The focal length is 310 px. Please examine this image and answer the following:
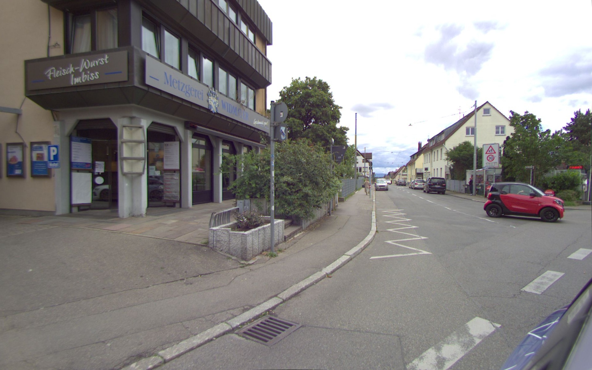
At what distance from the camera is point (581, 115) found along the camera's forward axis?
1849 inches

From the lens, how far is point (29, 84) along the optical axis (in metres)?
7.69

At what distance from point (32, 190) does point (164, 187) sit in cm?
350

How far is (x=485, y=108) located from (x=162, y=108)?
4728 cm

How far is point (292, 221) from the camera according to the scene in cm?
867

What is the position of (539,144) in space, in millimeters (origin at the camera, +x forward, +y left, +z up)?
(23465, -18936, 2740)

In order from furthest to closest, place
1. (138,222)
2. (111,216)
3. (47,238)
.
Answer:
(111,216) → (138,222) → (47,238)

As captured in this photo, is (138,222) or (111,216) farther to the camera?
(111,216)

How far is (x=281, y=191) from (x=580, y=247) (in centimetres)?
727

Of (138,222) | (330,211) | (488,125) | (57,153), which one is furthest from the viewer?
(488,125)

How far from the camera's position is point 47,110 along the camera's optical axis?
853 centimetres

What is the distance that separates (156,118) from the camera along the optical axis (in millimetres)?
8459

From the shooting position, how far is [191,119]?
31.8 ft

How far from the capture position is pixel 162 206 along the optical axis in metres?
9.67

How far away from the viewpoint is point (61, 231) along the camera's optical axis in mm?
6100

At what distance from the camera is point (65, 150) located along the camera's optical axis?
8.26 meters

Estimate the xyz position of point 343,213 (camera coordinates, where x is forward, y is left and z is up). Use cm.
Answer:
(1308, -217, -133)

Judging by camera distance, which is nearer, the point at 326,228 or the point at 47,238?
the point at 47,238

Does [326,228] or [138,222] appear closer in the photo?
[138,222]

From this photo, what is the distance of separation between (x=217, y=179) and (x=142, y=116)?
4.15 meters

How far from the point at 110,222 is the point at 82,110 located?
10.7 ft

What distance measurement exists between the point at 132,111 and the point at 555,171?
32.3 metres

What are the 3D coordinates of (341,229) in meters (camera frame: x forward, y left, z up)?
(9.21, -1.49, -1.38)
